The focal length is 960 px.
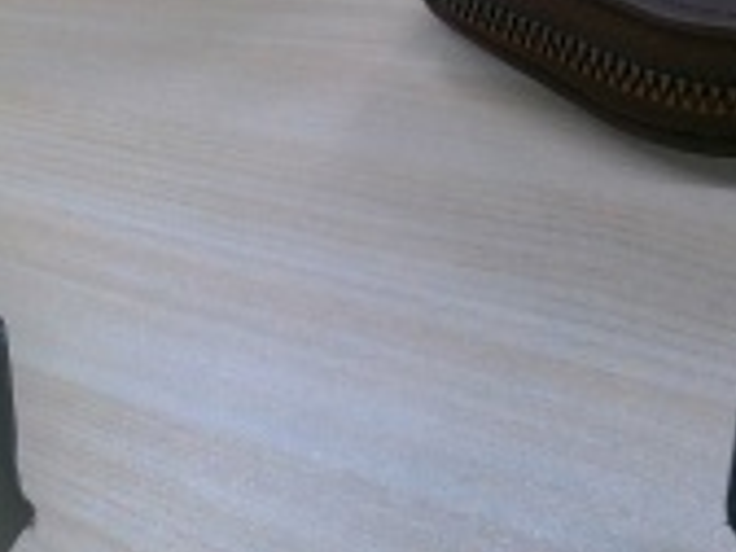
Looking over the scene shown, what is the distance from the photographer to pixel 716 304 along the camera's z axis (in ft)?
0.486

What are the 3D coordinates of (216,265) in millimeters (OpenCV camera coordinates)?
(-27, -2, 169)

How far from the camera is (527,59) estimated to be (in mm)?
170

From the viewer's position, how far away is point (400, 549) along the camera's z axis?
0.448 feet

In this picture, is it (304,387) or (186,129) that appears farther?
(186,129)

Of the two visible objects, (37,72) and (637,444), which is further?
(37,72)

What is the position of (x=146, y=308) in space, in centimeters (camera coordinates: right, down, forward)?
(-4.0, 0.6, 16.7)

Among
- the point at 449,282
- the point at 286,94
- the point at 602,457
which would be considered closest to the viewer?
the point at 602,457

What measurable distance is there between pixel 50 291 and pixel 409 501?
0.079 meters

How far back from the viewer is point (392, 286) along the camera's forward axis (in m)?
0.160

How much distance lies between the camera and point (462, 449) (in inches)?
5.63

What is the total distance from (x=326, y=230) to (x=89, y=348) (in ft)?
0.153

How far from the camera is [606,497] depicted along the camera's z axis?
5.34 inches

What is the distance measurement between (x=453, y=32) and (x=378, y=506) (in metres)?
0.095

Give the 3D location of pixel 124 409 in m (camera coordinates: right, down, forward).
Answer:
(-0.041, 0.023, 0.157)

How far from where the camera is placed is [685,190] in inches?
6.29

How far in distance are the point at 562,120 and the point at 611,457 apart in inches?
2.48

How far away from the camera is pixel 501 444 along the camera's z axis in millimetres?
142

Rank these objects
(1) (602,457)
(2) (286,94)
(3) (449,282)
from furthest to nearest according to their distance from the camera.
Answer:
(2) (286,94) → (3) (449,282) → (1) (602,457)

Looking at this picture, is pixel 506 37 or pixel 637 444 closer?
pixel 637 444

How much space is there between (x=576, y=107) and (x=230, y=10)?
0.078m

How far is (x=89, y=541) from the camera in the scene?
0.145 metres

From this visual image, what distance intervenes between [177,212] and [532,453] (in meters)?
0.080
